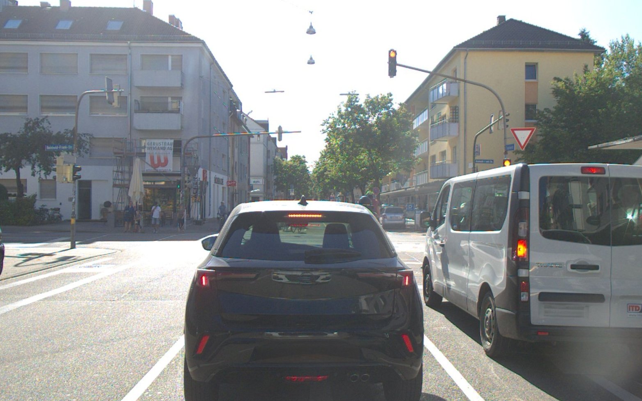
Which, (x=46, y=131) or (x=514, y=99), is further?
(x=514, y=99)

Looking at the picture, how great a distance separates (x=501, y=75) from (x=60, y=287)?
132 feet

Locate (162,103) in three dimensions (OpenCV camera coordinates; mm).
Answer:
(-11179, -6542, 46986)

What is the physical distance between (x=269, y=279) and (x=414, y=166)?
6485 centimetres

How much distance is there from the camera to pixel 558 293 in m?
6.25

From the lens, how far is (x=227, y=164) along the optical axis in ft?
205

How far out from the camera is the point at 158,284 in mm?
12743

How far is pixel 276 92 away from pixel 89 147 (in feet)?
44.9

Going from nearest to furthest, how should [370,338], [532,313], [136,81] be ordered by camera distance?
1. [370,338]
2. [532,313]
3. [136,81]

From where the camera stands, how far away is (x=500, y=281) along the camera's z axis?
6762 millimetres

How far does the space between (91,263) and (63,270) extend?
1.89 metres

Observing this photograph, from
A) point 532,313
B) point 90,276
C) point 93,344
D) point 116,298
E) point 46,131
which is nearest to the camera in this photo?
point 532,313

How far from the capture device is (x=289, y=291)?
4465 mm

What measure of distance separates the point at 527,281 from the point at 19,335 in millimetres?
5874

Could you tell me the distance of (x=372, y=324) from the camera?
4.46 metres

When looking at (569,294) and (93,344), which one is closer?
(569,294)

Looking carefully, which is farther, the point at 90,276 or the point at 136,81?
the point at 136,81

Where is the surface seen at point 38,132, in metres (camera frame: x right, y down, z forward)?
(-16.38, -3.77, 38.50)

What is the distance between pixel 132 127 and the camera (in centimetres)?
4671

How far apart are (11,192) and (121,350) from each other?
4429 centimetres

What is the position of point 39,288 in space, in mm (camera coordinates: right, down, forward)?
(-5251, 1563, 12381)

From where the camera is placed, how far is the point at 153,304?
1021 centimetres

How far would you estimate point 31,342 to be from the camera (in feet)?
24.6
